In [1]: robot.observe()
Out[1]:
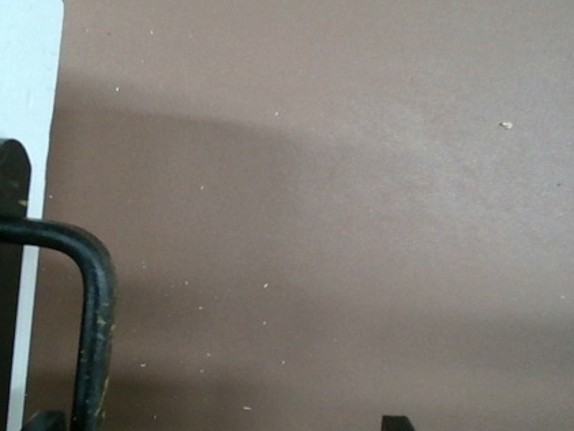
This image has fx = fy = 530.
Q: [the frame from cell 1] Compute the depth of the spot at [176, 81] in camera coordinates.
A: Estimated at 29.4 cm.
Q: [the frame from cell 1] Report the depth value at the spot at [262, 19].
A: I'd say 29.9 cm.
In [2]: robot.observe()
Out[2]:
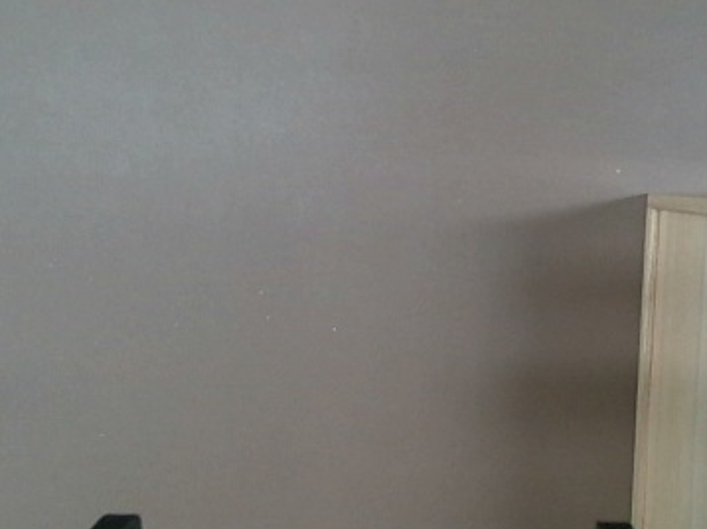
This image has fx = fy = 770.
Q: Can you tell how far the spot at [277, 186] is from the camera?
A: It's roughly 61.3 cm from the lens.
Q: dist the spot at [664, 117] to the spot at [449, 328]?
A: Around 23.8 cm, point to point.
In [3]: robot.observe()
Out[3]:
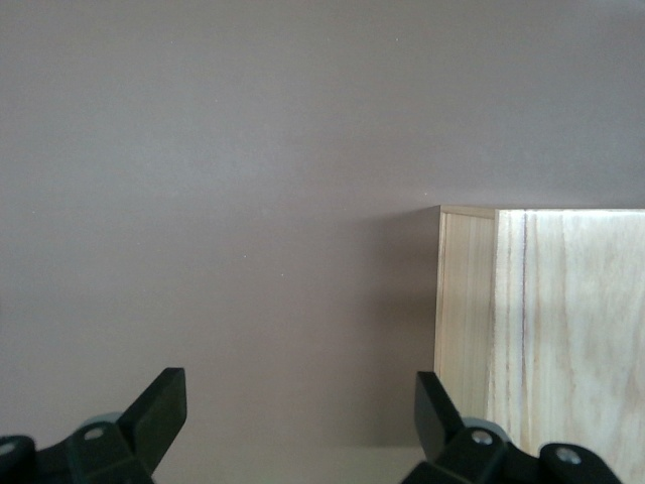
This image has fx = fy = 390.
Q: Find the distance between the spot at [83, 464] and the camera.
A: The camera is 9.5 cm from the spot at [83, 464].
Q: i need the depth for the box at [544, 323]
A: Estimated at 41.8 cm.
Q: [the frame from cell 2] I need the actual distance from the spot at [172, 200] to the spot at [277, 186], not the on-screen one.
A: Close to 8.4 cm.
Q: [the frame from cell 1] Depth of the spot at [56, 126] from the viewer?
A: 28.7 cm.
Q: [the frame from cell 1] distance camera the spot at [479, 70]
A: The camera is 30.8 cm from the spot at [479, 70].
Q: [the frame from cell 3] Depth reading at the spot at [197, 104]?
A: It's roughly 59.1 cm from the lens.
